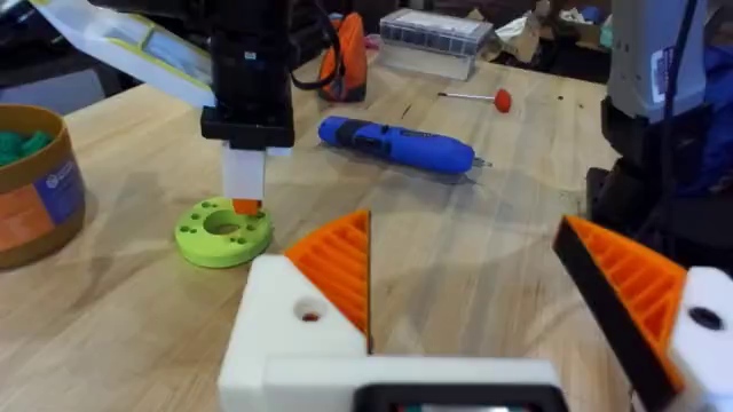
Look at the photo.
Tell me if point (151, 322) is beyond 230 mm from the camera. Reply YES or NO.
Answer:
YES.
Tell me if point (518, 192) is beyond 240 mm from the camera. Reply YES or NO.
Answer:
YES.
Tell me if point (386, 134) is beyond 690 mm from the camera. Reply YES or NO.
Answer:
NO.
